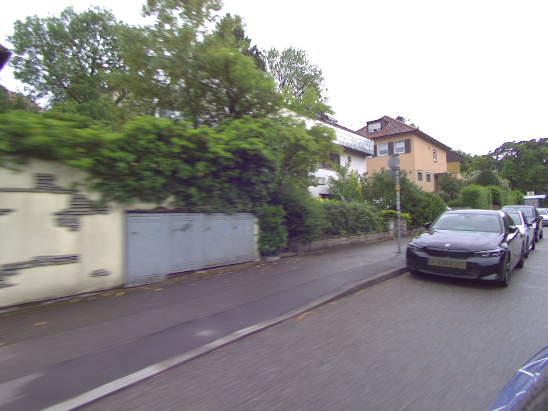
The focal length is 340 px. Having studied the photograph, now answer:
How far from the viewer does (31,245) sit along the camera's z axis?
483 centimetres

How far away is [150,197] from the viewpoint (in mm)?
6304

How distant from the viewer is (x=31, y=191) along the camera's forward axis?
4859mm

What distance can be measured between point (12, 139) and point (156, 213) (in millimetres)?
2533

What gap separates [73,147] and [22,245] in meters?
1.58

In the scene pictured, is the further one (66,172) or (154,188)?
(154,188)

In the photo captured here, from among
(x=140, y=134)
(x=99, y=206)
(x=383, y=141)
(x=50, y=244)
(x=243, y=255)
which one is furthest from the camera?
(x=383, y=141)

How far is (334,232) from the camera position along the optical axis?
1191 centimetres

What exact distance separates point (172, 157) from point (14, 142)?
2.51m

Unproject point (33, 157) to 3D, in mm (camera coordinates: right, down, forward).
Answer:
(-3600, -699, 4907)

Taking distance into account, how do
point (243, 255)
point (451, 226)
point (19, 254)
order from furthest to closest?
point (451, 226)
point (243, 255)
point (19, 254)

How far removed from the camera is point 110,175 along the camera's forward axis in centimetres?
572

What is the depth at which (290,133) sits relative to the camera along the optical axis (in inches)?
378

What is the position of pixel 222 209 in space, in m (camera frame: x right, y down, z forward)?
(-1.19, 0.07, 7.67)

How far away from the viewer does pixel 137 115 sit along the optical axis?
6.02 metres

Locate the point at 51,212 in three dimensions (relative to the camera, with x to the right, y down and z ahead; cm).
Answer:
(-342, 10, 505)

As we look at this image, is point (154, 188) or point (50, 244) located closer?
point (50, 244)

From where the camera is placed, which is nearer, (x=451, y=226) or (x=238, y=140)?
(x=238, y=140)

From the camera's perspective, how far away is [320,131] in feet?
36.1

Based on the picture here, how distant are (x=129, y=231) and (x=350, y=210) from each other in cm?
815

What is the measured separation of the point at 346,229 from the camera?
38.3 ft

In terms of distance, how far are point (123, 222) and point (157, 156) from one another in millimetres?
1303

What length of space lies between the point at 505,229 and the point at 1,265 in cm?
919
